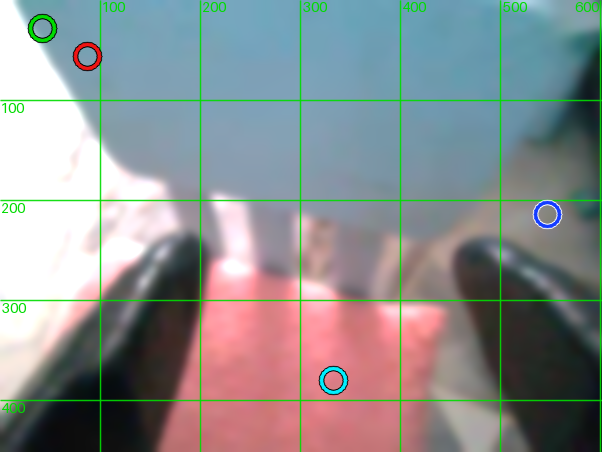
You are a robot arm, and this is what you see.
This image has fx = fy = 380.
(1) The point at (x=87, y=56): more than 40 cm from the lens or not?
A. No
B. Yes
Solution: A.
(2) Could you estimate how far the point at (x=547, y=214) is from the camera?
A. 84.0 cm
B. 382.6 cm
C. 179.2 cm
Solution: A.
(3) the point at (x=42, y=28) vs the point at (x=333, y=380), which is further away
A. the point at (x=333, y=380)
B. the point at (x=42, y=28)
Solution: A.
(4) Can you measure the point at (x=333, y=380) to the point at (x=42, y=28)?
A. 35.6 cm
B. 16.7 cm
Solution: A.
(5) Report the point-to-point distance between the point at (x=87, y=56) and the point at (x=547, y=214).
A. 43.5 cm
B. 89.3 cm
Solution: B.
